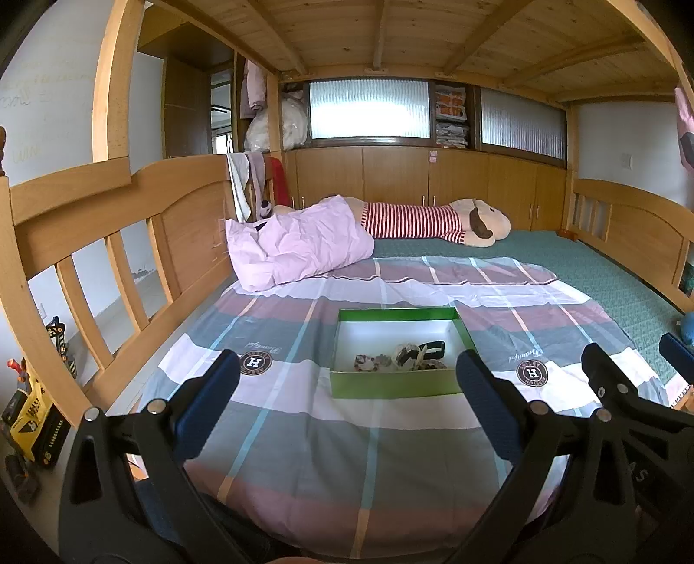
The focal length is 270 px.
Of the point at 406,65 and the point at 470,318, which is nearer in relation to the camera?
the point at 470,318

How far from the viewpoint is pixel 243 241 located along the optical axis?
33.61 inches

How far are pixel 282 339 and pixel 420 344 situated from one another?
323 mm

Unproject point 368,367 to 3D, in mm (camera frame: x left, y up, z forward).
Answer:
(-41, -186, 520)

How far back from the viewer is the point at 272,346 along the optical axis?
58.9 centimetres

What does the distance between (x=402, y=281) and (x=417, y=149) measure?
897mm

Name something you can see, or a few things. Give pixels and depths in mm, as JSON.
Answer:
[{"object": "shallow green box", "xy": [393, 384], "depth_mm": 426}, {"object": "long striped plush toy", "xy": [434, 224], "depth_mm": 1264}, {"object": "pink pillow", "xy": [299, 243], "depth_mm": 908}]

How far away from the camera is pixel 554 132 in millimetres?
1206

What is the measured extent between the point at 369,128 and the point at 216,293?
1222 mm

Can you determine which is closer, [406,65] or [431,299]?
[431,299]

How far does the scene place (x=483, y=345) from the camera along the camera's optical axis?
21.68 inches

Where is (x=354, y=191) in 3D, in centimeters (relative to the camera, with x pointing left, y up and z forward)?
(-3.7, 47.7, 147.1)

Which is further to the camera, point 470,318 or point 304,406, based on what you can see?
point 470,318

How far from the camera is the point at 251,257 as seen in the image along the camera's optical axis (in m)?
0.835

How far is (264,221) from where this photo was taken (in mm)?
973

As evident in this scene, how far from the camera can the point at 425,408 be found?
16.36 inches

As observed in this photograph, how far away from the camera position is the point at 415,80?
122.5 cm

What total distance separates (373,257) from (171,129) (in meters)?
2.122
